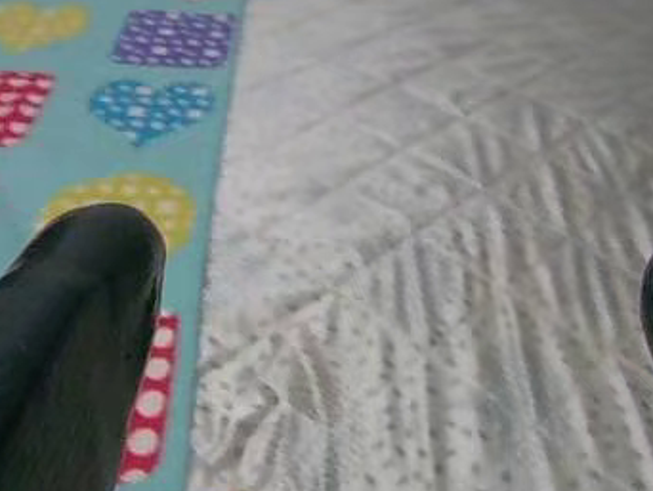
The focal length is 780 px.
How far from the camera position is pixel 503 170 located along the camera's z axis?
2.512 feet

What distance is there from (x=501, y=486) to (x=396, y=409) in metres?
0.087

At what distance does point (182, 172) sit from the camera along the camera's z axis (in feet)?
2.412

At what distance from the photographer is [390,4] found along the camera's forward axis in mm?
1048

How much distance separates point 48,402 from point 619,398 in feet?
1.804

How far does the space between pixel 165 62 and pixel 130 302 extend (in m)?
0.841

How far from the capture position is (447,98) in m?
0.865

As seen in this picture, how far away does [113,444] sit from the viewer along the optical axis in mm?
90

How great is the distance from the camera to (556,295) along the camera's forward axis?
635mm

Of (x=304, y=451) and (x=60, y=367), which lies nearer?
(x=60, y=367)

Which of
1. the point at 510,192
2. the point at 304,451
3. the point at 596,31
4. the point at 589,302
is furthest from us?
the point at 596,31

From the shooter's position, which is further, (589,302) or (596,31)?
(596,31)

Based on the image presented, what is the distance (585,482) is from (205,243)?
349 mm

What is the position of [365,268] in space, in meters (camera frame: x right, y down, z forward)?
(0.033, 0.019, 0.651)

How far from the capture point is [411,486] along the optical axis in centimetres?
50.0

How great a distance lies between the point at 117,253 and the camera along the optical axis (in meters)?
0.090

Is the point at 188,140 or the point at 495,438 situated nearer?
the point at 495,438

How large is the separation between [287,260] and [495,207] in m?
0.206

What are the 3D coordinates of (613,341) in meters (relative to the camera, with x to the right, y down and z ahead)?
(0.223, 0.074, 0.599)

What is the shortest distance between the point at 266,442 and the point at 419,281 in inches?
7.59

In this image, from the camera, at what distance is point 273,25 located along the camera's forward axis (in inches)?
38.42

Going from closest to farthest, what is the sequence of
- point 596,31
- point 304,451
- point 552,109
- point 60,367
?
point 60,367 < point 304,451 < point 552,109 < point 596,31

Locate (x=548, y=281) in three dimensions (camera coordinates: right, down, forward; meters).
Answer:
(0.186, 0.030, 0.647)
